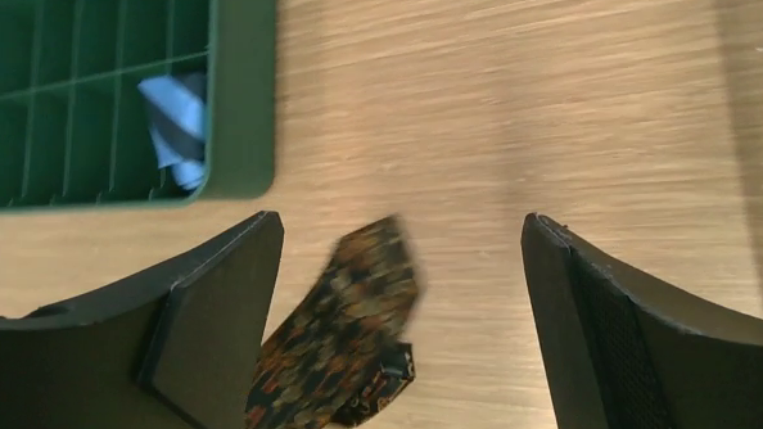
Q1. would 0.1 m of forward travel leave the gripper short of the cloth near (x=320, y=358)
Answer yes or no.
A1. No

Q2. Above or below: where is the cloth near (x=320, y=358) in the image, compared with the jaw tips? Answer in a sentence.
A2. In the image, the cloth near (x=320, y=358) is below the jaw tips.

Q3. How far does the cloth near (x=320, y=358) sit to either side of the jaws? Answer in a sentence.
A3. I need to move sideways to line up with the cloth near (x=320, y=358), and the move is 6.5 cm left.

